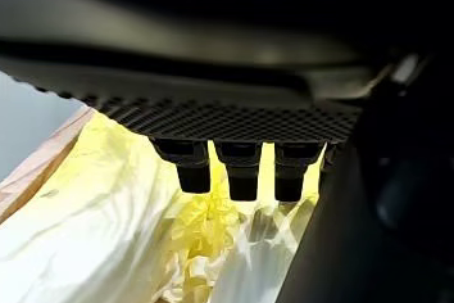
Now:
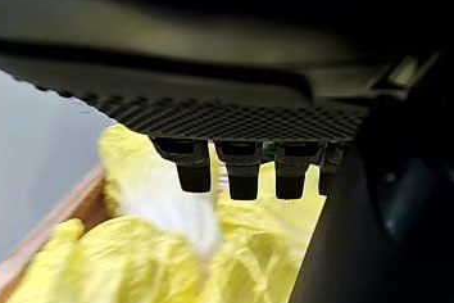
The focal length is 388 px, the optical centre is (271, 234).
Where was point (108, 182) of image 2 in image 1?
hidden
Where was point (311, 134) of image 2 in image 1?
on the gripper
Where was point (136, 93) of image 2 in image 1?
on the gripper
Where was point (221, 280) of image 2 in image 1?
hidden
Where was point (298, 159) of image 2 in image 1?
on the gripper
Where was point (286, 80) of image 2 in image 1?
on the gripper
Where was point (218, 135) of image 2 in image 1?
on the gripper
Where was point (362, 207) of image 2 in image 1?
on the gripper
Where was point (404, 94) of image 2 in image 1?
on the gripper
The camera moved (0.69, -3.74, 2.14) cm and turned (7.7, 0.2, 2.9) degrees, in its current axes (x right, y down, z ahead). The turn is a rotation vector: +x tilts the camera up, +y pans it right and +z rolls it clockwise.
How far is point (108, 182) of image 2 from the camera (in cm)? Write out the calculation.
In image 1: hidden, so can't triangulate
Depth ≈ 32.6 cm
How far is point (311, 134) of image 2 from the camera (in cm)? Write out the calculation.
In image 1: it moves with the camera, so can't triangulate
Depth ≈ 8.3 cm
